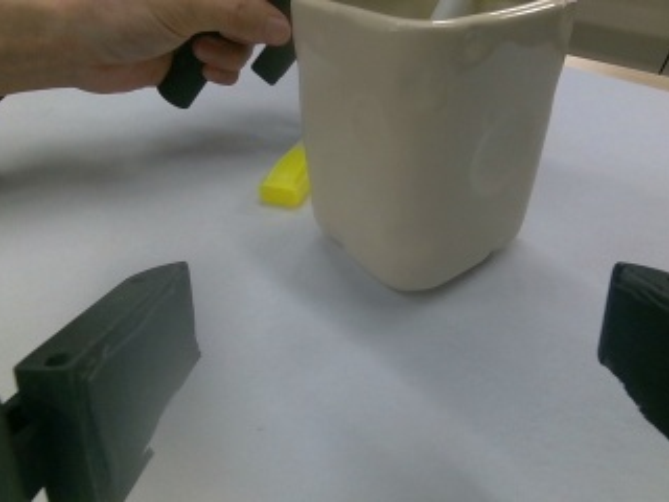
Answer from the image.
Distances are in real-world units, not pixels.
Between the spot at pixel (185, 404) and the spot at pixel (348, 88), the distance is 12.1 centimetres.
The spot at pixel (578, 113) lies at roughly 31.8 centimetres from the camera.
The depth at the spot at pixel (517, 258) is 20.5 centimetres.
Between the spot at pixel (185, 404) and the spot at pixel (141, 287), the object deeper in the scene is the spot at pixel (185, 404).
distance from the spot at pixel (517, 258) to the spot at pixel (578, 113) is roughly 17.8 centimetres
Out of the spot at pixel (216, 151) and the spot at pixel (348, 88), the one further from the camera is the spot at pixel (216, 151).
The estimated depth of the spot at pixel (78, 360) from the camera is 6.2 centimetres.
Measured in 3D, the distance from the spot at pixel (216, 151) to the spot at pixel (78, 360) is 26.1 centimetres.
